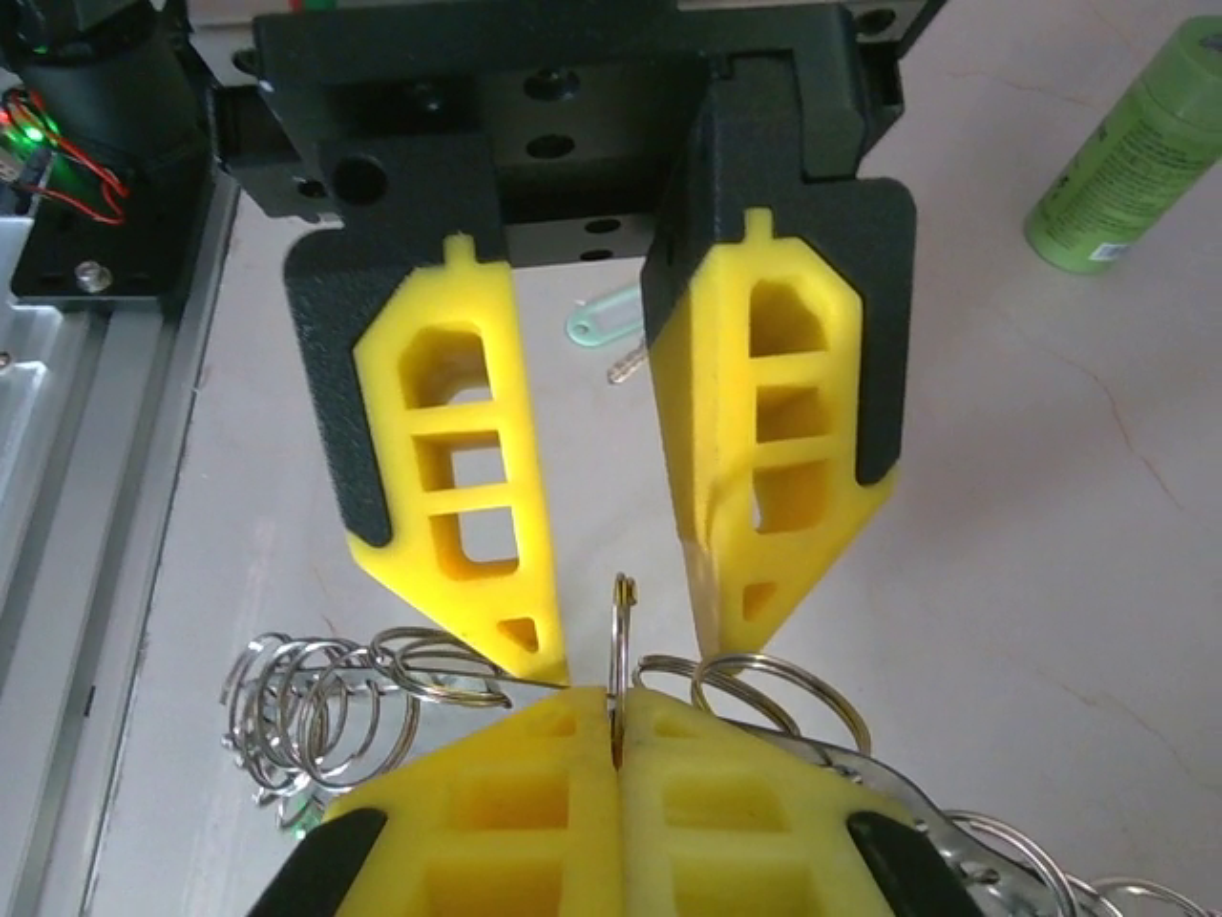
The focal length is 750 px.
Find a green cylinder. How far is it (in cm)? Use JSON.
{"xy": [1156, 144], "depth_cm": 31.9}
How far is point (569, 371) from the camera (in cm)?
33.1
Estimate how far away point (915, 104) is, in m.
0.438
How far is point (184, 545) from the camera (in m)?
0.281
